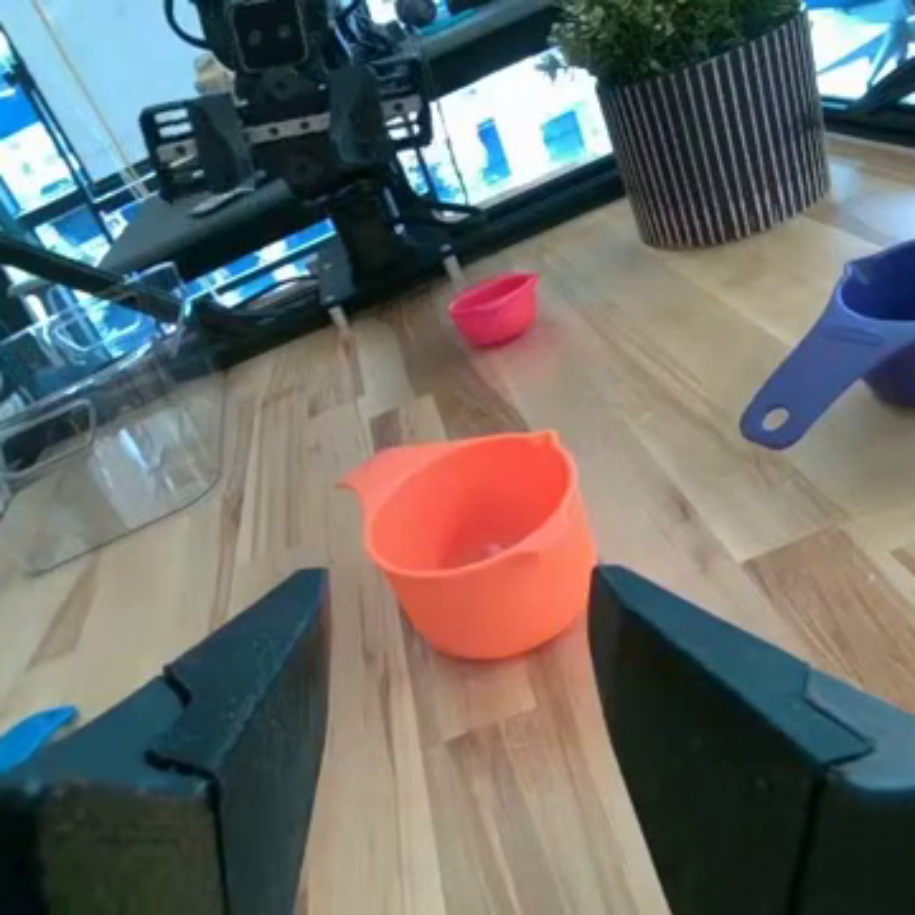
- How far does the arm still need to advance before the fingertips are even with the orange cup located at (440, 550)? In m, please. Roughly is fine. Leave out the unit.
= 0.22
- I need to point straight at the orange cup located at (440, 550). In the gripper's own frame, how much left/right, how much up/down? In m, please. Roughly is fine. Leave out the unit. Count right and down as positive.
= (0.01, 0.10)
